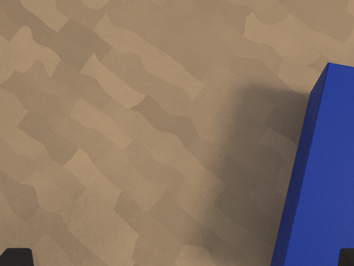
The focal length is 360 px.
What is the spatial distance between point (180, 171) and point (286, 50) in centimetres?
10.4

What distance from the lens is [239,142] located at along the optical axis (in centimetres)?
22.8

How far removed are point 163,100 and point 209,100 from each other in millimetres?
30

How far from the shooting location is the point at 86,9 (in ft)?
0.883

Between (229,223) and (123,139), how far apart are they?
0.087m

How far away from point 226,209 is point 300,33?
4.86 inches

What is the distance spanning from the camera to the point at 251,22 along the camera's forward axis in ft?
0.803

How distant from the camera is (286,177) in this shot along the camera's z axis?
0.719 feet

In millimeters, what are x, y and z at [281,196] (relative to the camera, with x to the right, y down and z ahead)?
(63, 38, 217)

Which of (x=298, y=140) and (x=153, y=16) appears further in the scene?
(x=153, y=16)

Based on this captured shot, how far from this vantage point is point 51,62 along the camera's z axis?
26.4 cm

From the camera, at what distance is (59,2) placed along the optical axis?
27.5 cm

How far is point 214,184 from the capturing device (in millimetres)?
226

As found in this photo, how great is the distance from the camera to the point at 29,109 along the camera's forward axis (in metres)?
0.259

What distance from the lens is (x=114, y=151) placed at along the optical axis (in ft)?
0.792

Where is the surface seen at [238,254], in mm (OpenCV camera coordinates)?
(36, 72, 214)

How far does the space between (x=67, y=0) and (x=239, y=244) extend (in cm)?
21.4

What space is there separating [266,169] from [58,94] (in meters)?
0.152

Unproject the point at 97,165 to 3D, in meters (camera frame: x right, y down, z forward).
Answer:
(-0.053, 0.021, 0.241)
